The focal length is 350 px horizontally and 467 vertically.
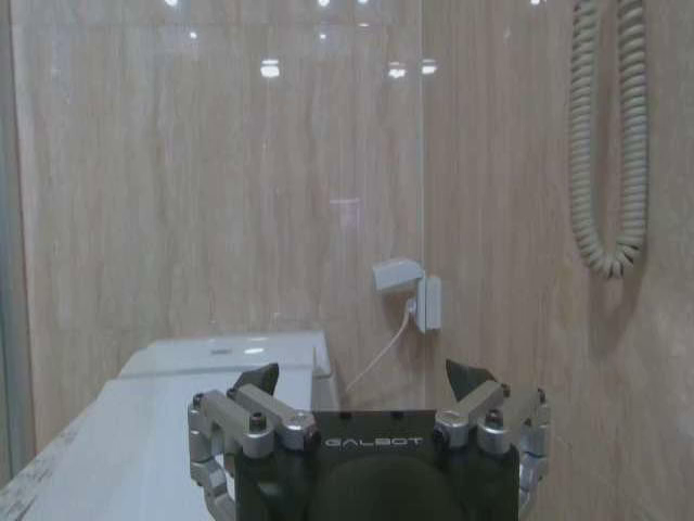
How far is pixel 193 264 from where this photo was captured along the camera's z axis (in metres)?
0.859

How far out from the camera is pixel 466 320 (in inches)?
23.69

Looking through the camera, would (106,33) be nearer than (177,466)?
No

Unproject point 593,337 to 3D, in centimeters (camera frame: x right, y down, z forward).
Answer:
(21.2, 5.0, 29.9)

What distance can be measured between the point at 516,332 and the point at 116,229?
0.890 m

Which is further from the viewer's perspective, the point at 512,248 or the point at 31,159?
the point at 31,159

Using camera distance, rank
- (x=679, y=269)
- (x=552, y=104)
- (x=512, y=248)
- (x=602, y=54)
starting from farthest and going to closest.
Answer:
1. (x=512, y=248)
2. (x=552, y=104)
3. (x=602, y=54)
4. (x=679, y=269)

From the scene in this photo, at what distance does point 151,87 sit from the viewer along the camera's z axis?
34.23 inches

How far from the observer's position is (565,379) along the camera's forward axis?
0.337 m

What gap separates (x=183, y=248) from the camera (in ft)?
2.816

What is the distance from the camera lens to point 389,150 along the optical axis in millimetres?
891

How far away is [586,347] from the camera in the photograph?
1.011 ft

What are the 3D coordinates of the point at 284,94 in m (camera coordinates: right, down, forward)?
(-0.167, -0.319, 0.892)

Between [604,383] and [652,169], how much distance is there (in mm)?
132

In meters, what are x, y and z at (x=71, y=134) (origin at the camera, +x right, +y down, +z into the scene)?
(-0.687, -0.233, 0.851)

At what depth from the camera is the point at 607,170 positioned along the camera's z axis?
0.936 ft

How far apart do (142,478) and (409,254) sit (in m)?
0.640

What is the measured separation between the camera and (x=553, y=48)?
0.355 meters

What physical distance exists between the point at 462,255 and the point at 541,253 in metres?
0.246

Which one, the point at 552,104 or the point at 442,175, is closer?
the point at 552,104

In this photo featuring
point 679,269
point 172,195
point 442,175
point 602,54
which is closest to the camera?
point 679,269

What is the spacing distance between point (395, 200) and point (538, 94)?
0.511 metres

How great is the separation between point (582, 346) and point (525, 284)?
0.107 m
